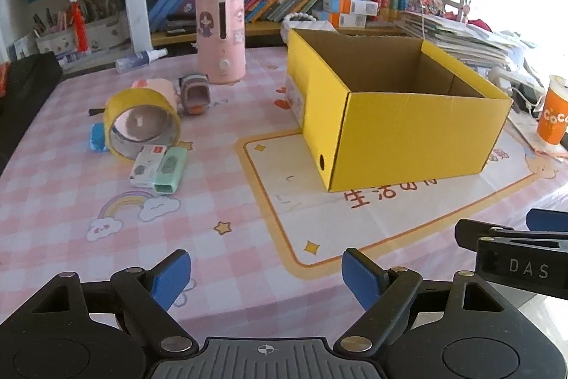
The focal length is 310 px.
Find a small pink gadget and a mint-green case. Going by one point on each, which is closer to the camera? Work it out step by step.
Small pink gadget: pixel (194, 93), depth ~ 40.9 cm
Mint-green case: pixel (171, 165), depth ~ 32.6 cm
Compare the depths: 32.6 < 40.9
Closer to the camera: mint-green case
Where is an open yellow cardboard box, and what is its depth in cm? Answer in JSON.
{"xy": [401, 126], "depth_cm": 28.1}
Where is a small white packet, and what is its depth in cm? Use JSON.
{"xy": [147, 161], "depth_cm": 33.1}
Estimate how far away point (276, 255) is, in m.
0.27
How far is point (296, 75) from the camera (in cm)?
40.5
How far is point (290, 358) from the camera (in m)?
0.06
